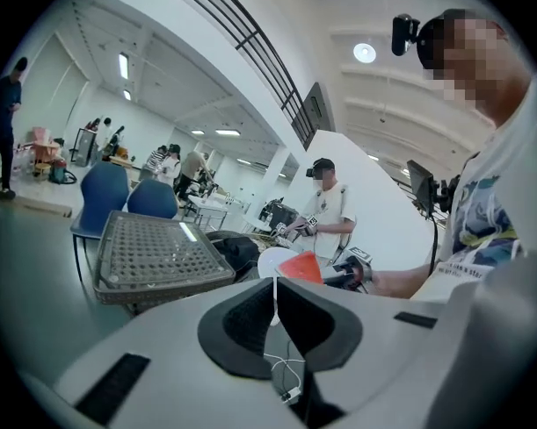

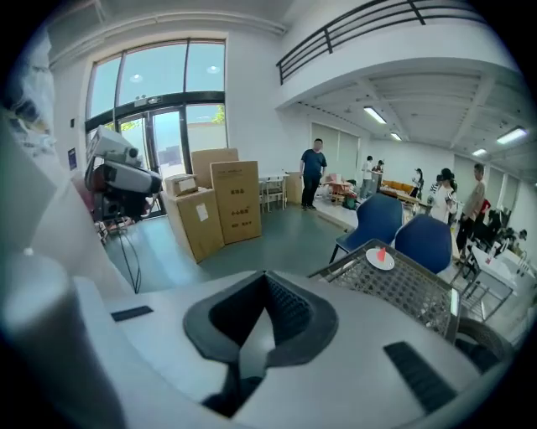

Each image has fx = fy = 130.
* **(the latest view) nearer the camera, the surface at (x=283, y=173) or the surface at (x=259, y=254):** the surface at (x=259, y=254)
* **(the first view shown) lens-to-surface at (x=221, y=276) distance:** 0.6 metres
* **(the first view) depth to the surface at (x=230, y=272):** 0.7 metres
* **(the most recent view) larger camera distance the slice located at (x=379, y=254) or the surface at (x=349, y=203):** the surface at (x=349, y=203)
